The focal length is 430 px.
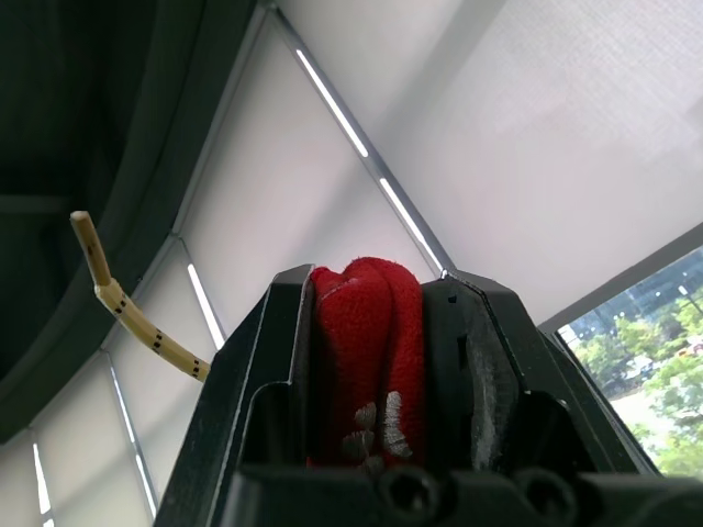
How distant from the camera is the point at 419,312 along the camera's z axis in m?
0.087

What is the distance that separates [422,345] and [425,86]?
102.7 cm

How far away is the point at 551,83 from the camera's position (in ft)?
2.715

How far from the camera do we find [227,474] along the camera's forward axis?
61 millimetres

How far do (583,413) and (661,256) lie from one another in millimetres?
891

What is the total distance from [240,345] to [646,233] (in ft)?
2.928

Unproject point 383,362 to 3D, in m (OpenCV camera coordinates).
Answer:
(0.006, 0.019, 0.081)

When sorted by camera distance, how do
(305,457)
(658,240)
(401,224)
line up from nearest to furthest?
(305,457), (658,240), (401,224)

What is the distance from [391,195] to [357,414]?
1016 millimetres

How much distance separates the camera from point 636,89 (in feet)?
2.404

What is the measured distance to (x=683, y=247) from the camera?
751mm

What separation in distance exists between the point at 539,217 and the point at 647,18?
37.4cm

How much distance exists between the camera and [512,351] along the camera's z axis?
6.7cm

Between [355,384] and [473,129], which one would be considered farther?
[473,129]

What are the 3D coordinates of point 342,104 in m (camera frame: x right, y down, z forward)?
(-0.030, -0.434, 1.176)

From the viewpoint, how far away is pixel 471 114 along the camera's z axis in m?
0.941

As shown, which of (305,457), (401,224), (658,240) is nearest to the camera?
(305,457)

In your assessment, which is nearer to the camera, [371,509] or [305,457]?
[371,509]

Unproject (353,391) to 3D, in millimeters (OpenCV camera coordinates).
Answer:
(0, 23, 77)

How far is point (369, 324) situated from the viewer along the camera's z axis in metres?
0.080

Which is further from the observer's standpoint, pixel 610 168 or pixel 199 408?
pixel 610 168

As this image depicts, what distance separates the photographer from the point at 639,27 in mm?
708
